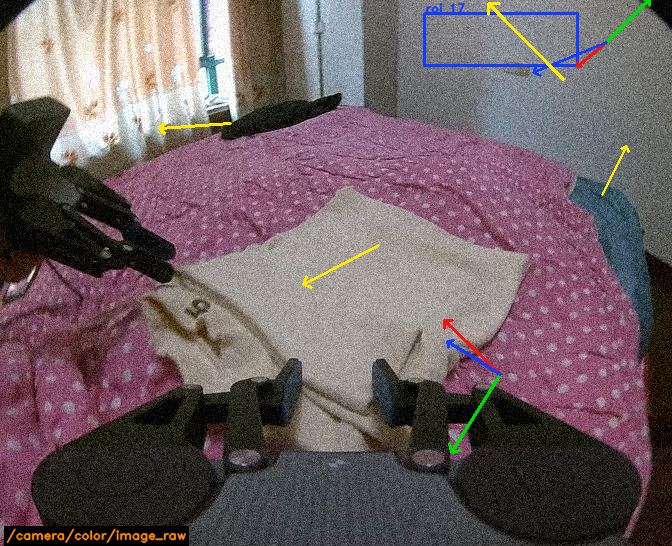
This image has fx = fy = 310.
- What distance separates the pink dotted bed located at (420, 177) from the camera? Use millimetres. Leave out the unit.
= 439
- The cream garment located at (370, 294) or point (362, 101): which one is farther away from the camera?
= point (362, 101)
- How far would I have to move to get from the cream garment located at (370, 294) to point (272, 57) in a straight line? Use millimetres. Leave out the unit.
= 2467
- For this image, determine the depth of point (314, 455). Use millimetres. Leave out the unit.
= 57
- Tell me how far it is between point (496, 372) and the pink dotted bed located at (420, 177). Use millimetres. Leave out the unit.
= 318
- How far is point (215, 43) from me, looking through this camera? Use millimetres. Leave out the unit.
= 2097
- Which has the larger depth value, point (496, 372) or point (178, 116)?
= point (178, 116)
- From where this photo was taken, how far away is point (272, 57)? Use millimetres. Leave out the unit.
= 1894
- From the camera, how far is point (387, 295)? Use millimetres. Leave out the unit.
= 287
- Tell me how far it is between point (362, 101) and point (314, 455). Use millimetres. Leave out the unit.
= 2177
